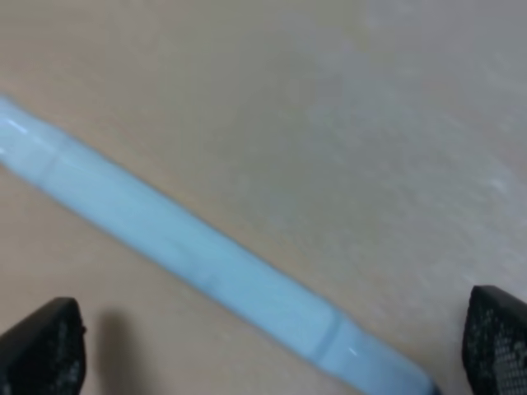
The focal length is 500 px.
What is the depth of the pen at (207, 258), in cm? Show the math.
True size ≈ 1.4 cm
Edge pixels: (192, 283), (222, 235)
Size in the image = sqrt((222 - 192)^2 + (283 - 235)^2) = 57 px
Distance from the camera = focal length * true size / size in the image = 500 * 1.4 / 57 = 12.3 cm
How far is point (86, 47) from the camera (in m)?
0.134
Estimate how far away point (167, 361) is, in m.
0.142
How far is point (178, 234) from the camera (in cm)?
12.6
